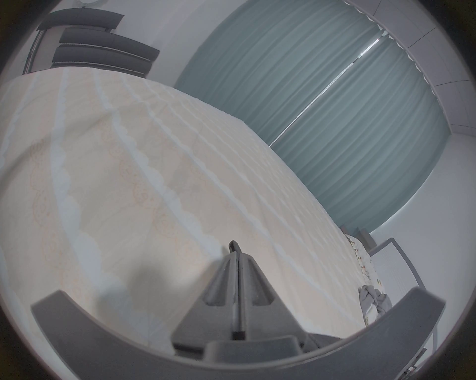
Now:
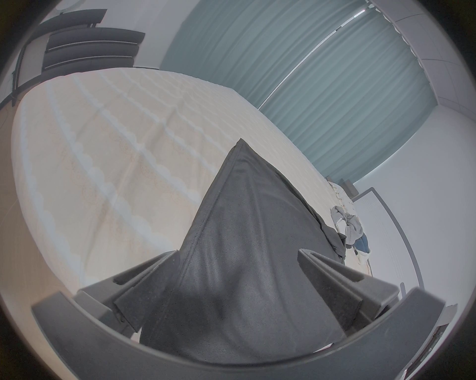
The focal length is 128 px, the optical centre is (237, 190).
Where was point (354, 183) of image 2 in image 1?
[371, 233]
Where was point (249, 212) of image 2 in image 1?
out of view
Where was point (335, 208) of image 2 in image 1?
[365, 288]
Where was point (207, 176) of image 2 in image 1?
out of view
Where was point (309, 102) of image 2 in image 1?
[327, 140]
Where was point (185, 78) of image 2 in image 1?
[173, 91]
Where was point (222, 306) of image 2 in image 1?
out of view
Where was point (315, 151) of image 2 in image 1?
[331, 196]
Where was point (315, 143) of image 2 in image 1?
[332, 187]
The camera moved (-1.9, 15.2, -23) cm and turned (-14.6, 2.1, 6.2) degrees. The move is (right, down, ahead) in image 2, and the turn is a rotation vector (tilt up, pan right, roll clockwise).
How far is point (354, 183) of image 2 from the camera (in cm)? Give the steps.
Match in image 1: (371, 233)
Lens distortion: too large to triangulate
Depth by eye ≈ 156.2 cm
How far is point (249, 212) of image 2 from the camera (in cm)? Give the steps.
Match in image 1: out of view, so can't triangulate
Depth by eye ≈ 21.9 cm
